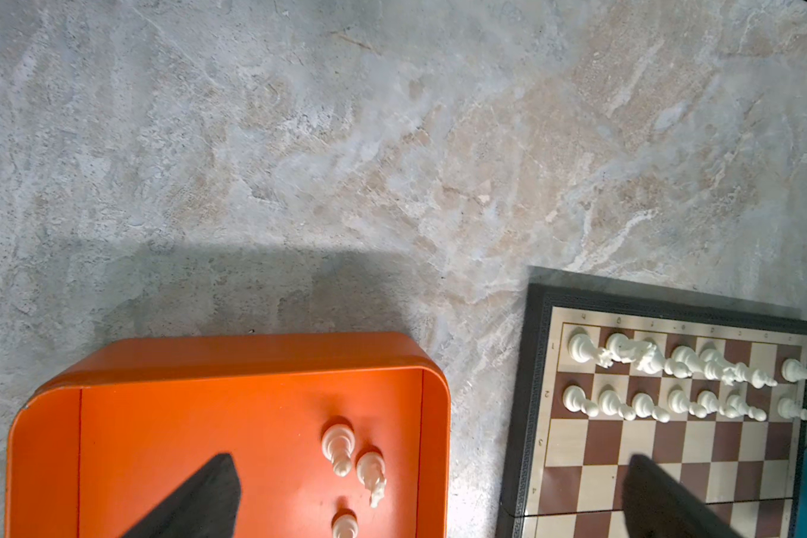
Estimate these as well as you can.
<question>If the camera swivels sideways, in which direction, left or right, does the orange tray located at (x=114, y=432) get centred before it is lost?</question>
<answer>left</answer>
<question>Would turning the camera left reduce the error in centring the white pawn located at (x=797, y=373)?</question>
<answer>no</answer>
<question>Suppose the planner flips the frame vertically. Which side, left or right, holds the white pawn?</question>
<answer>right</answer>
